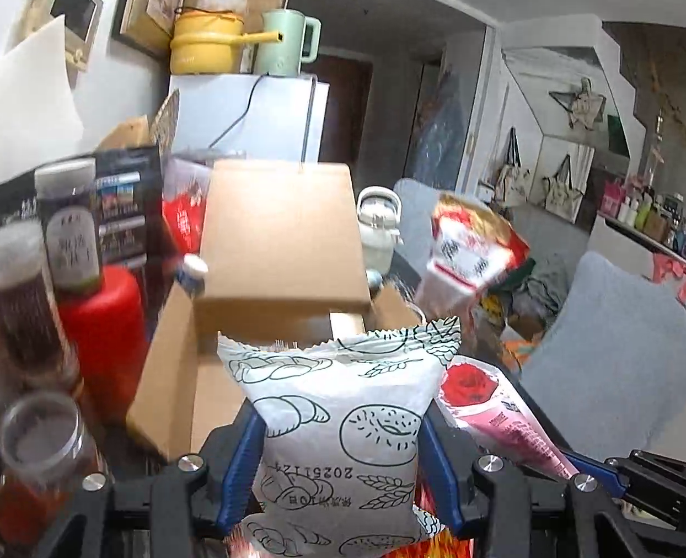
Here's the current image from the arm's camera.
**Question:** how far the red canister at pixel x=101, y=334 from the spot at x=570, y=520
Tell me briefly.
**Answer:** approx 334 mm

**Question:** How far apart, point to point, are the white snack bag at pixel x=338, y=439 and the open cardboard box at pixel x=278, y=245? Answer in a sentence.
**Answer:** That's roughly 385 mm.

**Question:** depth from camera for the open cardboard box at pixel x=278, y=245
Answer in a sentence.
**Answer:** The open cardboard box at pixel x=278, y=245 sits about 455 mm away.

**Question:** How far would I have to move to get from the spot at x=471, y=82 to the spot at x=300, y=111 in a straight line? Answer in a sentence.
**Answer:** It comes to 1466 mm.

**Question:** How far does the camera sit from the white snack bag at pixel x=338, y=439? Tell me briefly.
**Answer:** Maybe 92 mm.

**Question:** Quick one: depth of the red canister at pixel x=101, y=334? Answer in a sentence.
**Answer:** Its depth is about 246 mm.

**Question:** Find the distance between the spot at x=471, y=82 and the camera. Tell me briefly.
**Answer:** About 1806 mm from the camera.

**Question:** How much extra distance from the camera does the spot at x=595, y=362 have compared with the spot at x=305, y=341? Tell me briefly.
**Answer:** Around 135 mm deeper.

